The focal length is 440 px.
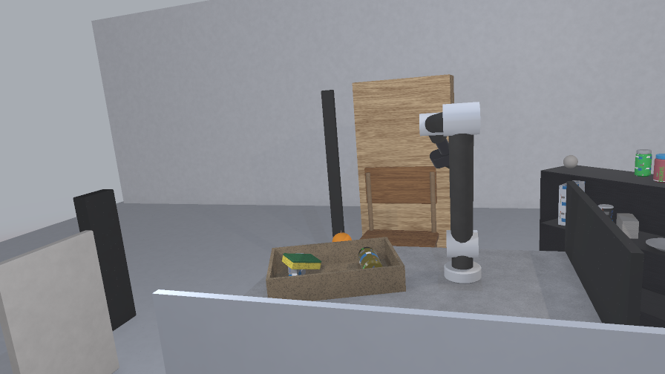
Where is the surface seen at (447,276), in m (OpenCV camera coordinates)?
(0.330, 0.257, 1.276)

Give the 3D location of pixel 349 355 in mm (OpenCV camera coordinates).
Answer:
(33, 316, 830)

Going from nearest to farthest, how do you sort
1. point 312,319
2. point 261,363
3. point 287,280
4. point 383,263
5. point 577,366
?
1. point 577,366
2. point 312,319
3. point 261,363
4. point 287,280
5. point 383,263

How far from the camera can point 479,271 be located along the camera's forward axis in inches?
49.44

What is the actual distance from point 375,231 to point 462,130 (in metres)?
1.68

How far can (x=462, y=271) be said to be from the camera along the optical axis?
124.9 cm

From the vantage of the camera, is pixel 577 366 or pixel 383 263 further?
pixel 383 263

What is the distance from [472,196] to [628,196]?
4.547 ft

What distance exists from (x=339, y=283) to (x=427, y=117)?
66.8 centimetres

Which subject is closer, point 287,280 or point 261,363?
point 261,363

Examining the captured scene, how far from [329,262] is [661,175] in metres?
1.43

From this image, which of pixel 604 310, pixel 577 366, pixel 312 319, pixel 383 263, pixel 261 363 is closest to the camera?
pixel 577 366

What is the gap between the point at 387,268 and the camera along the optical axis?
1213 millimetres

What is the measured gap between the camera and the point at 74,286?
80.38 inches

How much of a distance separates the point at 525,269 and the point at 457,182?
0.39m

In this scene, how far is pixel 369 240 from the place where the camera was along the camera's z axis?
1.46 metres

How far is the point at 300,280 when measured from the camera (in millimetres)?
1203

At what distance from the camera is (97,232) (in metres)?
2.58

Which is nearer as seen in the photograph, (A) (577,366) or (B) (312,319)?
(A) (577,366)

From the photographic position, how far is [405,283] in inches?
48.26

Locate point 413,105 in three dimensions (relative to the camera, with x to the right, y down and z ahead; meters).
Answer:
(0.527, -0.527, 2.879)

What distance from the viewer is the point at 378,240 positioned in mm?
1459

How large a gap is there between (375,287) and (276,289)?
10.63 inches
